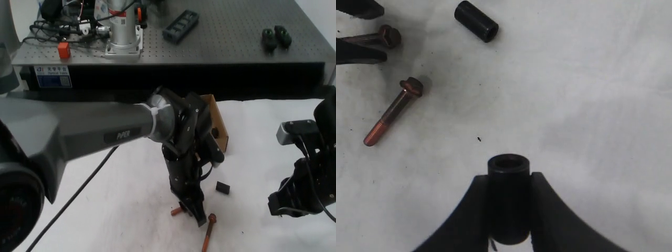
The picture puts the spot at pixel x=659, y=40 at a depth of 18.5 centimetres.
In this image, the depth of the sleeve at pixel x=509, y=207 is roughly 10.3 centimetres.
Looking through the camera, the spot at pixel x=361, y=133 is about 23.7 centimetres away.
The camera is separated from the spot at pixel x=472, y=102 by 21.5 centimetres.
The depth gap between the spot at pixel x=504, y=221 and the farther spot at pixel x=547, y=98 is 9.8 centimetres.
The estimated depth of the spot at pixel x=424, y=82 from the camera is 22.5 centimetres.
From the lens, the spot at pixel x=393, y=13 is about 23.1 centimetres away.
